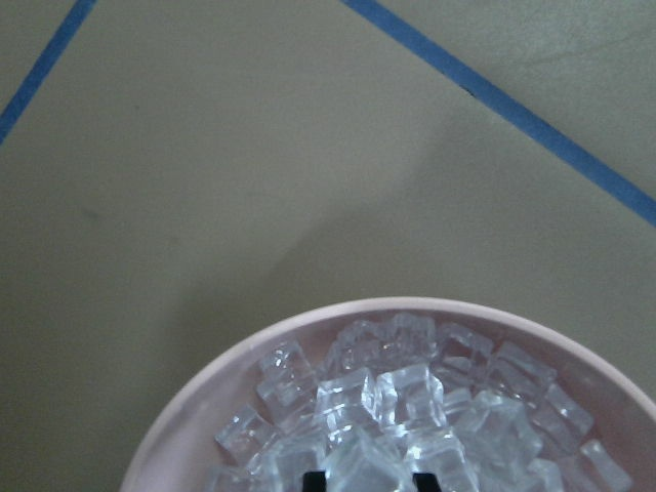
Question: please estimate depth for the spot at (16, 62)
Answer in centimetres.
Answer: It's roughly 25.8 centimetres from the lens.

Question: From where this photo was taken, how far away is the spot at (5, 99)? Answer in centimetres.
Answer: 25.9 centimetres.

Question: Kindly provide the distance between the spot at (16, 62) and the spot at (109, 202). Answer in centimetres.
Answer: Straight line: 9.3 centimetres.

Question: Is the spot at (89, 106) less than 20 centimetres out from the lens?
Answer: No.

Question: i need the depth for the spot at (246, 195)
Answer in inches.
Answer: I'd say 9.8 inches.

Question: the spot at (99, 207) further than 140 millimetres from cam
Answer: Yes.

